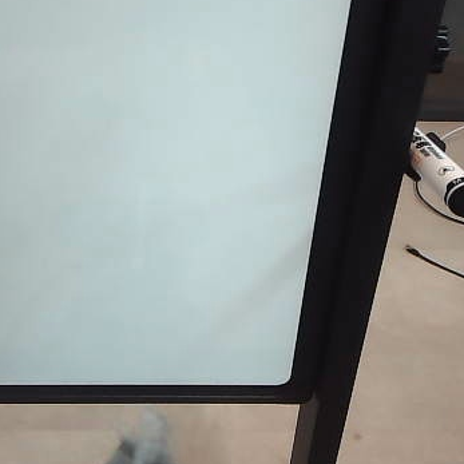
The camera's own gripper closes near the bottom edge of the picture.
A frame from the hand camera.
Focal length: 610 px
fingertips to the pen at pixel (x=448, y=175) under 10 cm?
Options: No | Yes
No

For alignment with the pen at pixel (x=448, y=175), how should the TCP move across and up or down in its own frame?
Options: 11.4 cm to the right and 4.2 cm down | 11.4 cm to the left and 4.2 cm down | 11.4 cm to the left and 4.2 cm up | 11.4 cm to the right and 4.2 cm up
11.4 cm to the right and 4.2 cm down

